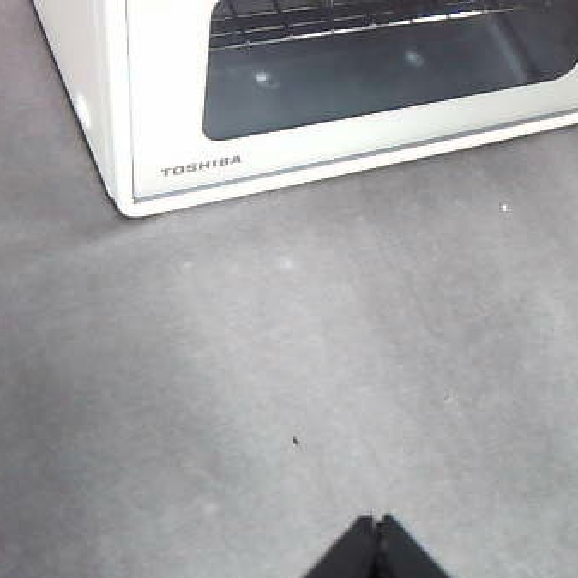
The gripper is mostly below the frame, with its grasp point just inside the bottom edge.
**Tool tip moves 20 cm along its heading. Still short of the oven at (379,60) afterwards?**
yes

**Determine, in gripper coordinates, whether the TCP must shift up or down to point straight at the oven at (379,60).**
up

